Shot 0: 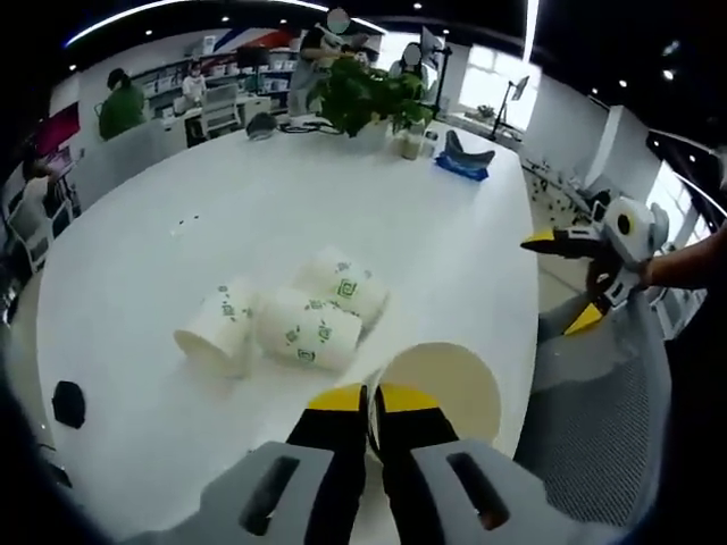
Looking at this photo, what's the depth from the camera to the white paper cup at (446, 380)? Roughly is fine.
Looks like 12 cm.
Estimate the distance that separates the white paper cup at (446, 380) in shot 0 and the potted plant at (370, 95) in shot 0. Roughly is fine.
Approximately 67 cm.
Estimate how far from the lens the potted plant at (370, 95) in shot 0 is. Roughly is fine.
The depth is 52 cm.
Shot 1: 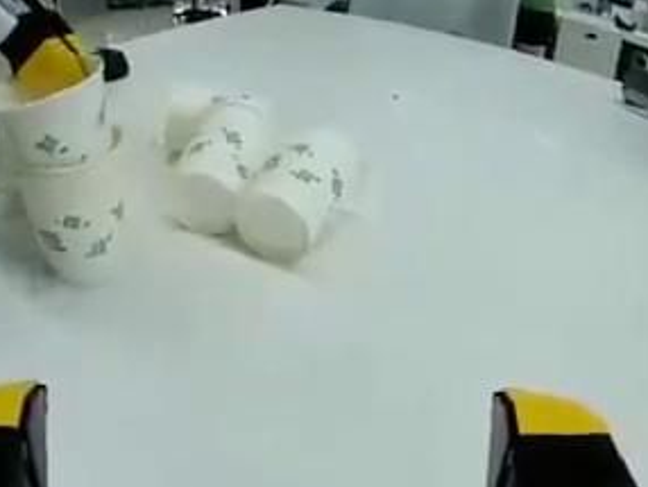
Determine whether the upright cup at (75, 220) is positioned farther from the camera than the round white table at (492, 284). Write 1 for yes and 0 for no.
0
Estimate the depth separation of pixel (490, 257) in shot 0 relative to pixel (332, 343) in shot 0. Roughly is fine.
That's about 20 cm.
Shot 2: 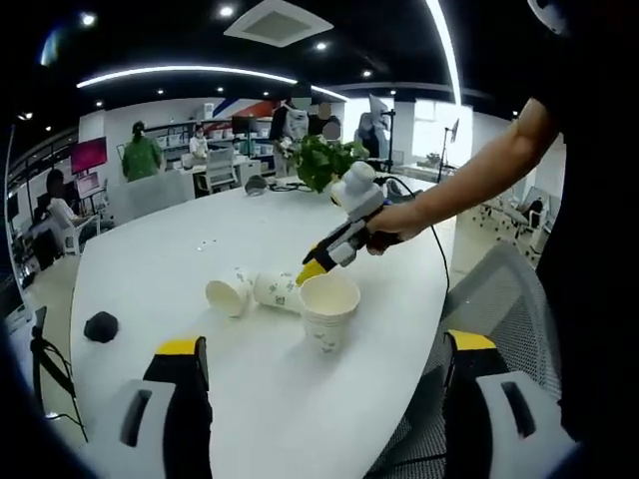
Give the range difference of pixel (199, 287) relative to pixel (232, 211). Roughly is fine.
About -44 cm.
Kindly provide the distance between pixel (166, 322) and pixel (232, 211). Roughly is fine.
About 60 cm apart.
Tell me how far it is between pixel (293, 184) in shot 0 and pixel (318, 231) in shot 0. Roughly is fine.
Somewhere around 18 cm.
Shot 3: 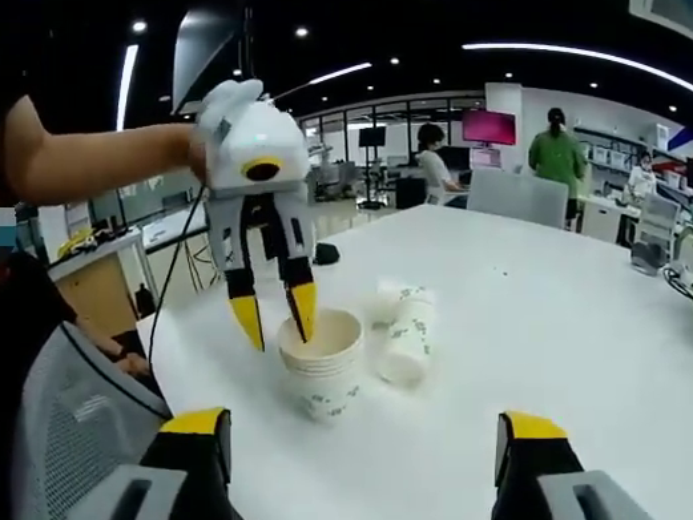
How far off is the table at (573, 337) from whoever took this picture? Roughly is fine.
Around 31 cm.
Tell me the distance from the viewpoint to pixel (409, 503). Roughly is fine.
It's about 16 cm away.
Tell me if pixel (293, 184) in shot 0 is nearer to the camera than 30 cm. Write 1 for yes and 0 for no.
0
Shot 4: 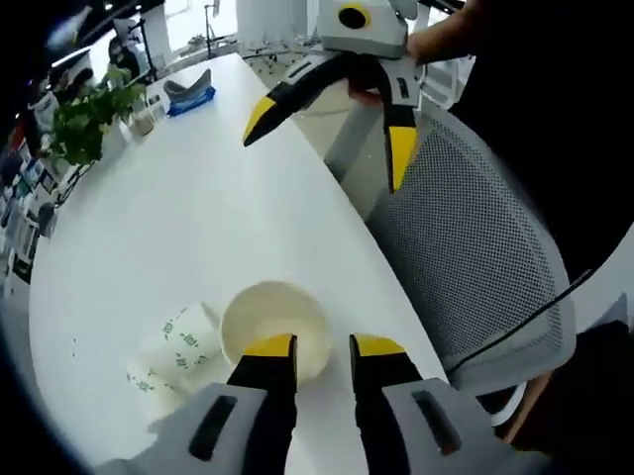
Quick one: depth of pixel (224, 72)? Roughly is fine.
Its depth is about 71 cm.
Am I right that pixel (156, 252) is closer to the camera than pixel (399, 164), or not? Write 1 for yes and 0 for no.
0
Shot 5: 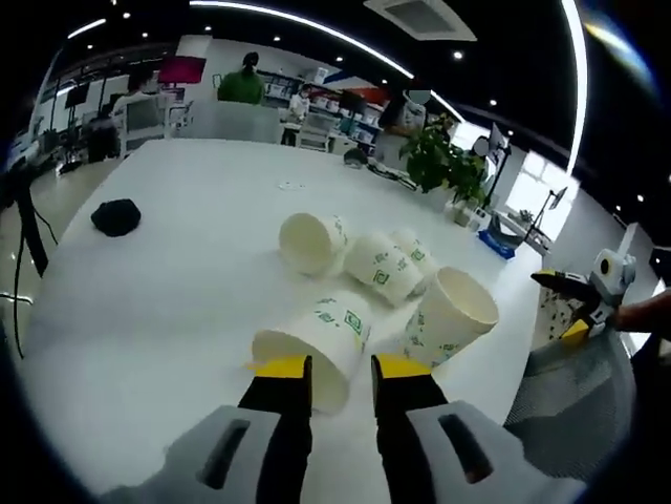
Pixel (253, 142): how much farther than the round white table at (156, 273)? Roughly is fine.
By about 71 cm.
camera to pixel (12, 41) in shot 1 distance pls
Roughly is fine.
Estimated at 20 cm.
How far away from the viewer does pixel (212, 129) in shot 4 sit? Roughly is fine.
Close to 40 cm.
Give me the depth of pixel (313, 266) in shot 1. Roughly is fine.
I'd estimate 32 cm.
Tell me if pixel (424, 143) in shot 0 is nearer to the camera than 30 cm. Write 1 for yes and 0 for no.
0
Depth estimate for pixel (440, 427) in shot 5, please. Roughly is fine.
Its depth is about 4 cm.
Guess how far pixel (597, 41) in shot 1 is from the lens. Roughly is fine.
Roughly 228 cm.
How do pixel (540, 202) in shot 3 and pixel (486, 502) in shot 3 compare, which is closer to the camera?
It looks like pixel (486, 502) in shot 3 is nearer.
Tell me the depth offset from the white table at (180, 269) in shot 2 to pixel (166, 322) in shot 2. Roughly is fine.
About -15 cm.
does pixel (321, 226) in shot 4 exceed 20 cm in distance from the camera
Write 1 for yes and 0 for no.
1
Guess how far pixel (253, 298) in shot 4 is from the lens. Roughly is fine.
I'd say 13 cm.
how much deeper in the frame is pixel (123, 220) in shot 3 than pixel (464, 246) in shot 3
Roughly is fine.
Looks like 349 cm.
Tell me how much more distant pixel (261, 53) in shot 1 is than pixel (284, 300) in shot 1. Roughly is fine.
That's about 46 cm.
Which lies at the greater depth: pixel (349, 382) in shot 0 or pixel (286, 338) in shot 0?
Pixel (349, 382) in shot 0, I'd say.
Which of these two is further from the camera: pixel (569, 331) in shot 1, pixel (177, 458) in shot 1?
Pixel (569, 331) in shot 1 is deeper.
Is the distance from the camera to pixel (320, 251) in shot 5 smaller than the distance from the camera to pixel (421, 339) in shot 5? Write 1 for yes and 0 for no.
0
